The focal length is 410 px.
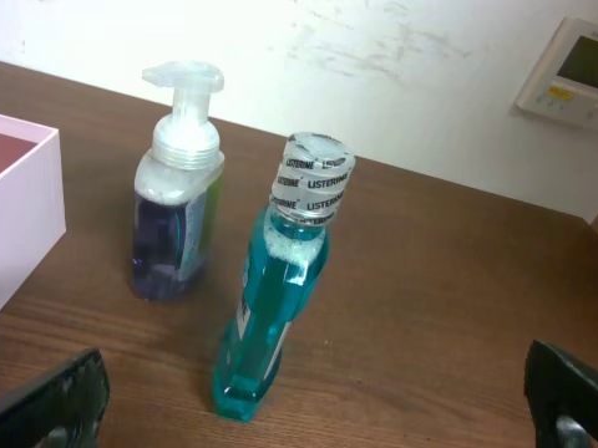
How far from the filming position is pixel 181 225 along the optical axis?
26.8 centimetres

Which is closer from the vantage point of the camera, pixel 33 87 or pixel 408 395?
pixel 408 395

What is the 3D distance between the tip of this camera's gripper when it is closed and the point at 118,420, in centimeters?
18.8

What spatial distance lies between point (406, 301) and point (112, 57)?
0.498 metres

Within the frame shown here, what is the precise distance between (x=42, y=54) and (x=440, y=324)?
60.7 centimetres

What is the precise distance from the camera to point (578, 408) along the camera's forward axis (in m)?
0.074

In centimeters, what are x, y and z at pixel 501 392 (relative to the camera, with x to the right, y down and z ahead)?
(16.5, 13.8, 32.7)

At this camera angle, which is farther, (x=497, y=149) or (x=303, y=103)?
(x=497, y=149)

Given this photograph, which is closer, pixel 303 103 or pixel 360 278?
pixel 360 278

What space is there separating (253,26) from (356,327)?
0.409 meters

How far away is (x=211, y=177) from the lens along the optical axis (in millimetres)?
274

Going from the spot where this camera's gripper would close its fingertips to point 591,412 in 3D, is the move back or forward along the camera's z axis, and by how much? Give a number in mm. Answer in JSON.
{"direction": "back", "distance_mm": 24}

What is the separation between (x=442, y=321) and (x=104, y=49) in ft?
1.786

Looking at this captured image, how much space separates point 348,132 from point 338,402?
1.399 ft

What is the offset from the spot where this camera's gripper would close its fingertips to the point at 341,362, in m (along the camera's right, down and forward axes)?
(0.033, 0.071, 0.212)

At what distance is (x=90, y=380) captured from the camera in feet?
0.288

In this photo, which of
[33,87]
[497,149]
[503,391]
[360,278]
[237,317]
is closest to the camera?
[237,317]

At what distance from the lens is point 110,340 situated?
0.883 feet

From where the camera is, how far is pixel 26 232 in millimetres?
271

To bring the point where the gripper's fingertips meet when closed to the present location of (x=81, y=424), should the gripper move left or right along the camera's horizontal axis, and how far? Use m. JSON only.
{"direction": "left", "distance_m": 0.046}

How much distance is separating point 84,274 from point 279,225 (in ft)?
0.651

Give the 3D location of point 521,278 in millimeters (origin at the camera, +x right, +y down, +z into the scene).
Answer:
(266, 65, 480)

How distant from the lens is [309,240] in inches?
7.40

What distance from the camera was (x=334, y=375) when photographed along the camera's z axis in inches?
11.68

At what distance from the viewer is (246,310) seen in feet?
0.671

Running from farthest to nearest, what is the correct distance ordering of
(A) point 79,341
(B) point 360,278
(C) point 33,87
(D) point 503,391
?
1. (C) point 33,87
2. (B) point 360,278
3. (D) point 503,391
4. (A) point 79,341

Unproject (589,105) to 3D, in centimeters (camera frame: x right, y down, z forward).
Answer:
(42.7, -17.4, 58.5)
